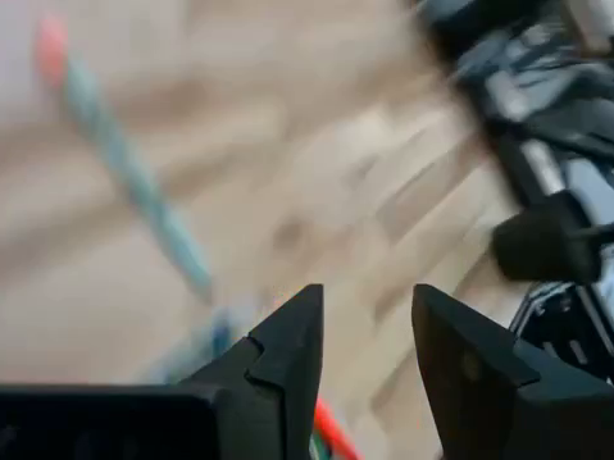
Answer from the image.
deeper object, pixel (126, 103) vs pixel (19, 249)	Pixel (126, 103)
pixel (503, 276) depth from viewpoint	542 mm
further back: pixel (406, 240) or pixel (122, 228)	Pixel (406, 240)
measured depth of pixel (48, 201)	257 mm
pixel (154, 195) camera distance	295 mm
